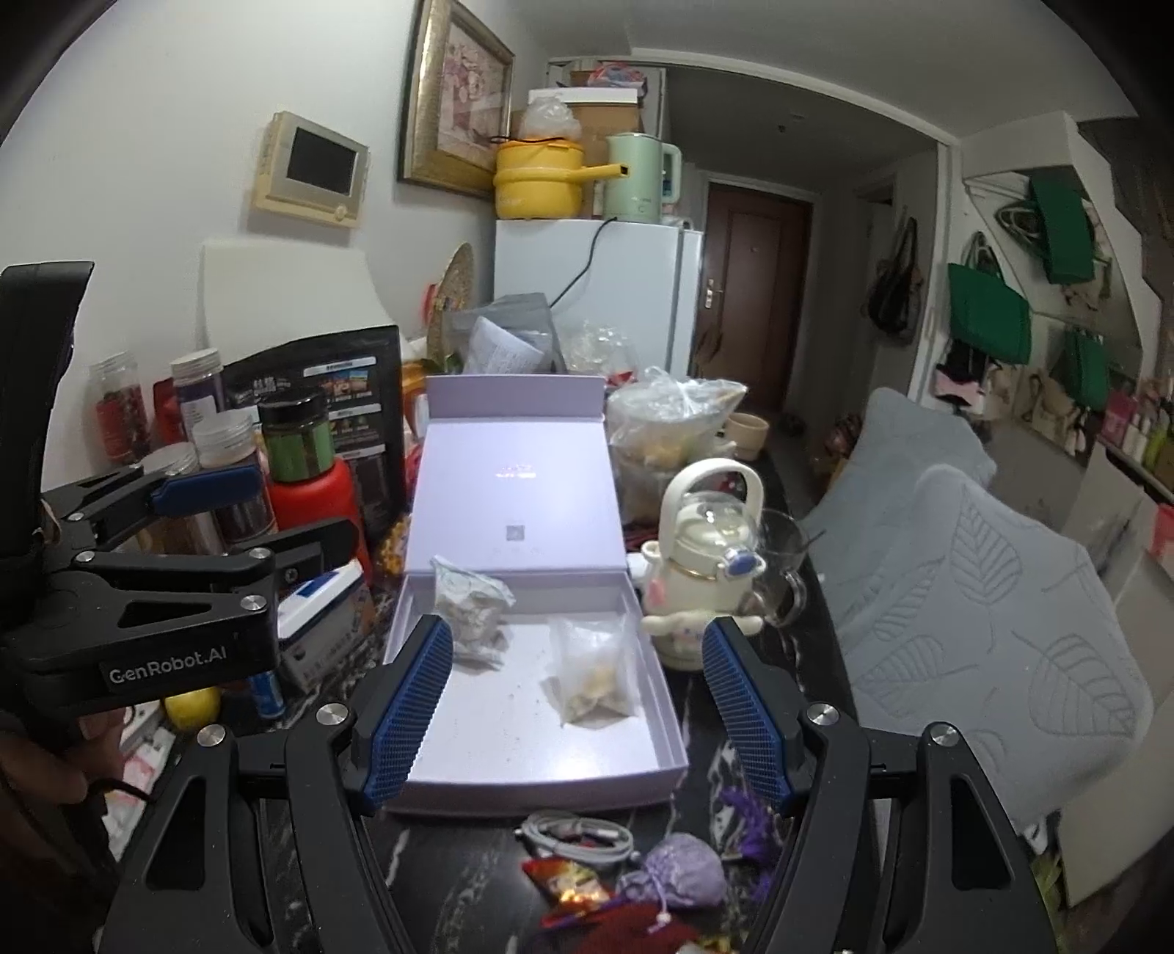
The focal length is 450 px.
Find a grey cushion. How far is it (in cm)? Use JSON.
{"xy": [907, 439], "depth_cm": 73.2}
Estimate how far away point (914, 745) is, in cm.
6.0
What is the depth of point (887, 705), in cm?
39.3
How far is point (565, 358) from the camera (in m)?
0.798
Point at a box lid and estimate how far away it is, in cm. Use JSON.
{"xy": [515, 492], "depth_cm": 48.9}
